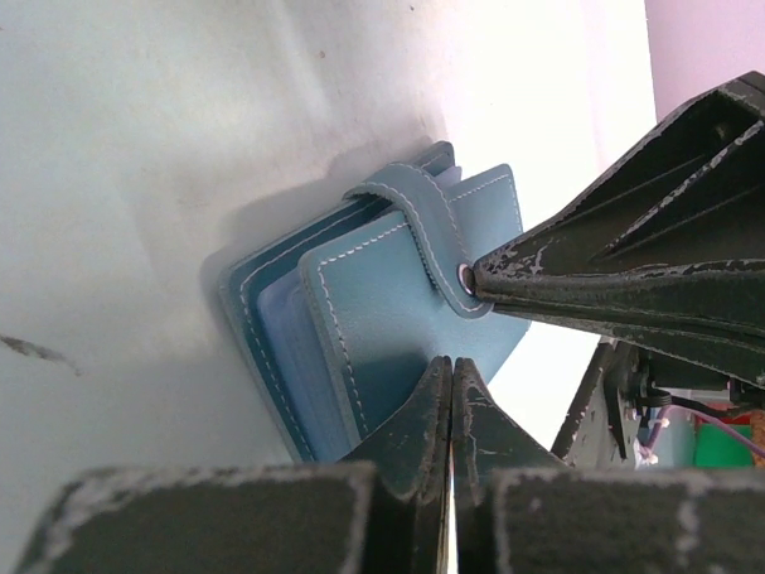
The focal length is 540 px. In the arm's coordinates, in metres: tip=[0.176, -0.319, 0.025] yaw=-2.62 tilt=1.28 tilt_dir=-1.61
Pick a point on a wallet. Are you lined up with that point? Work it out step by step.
Wallet: pixel (373, 304)
Spot straight below the gripper: (451, 369)
Error right in the picture ≈ -0.032 m
Error up in the picture ≈ 0.016 m
Picture right, in the arm's axes = (cos(yaw), sin(yaw)) = (cos(-2.62), sin(-2.62)) = (-0.867, -0.498)
Picture up, in the arm's axes = (-sin(yaw), cos(yaw)) = (0.498, -0.867)
Move = error right × picture right + error up × picture up = -0.032 × (-0.867, -0.498) + 0.016 × (0.498, -0.867) = (0.036, 0.002) m
Target = tip + move = (0.176, -0.319) + (0.036, 0.002) = (0.212, -0.317) m
Distance to move = √(0.036² + 0.002²) = 0.036 m
Lined up (within 0.02 m)? 0.036 ≥ 0.02, so no
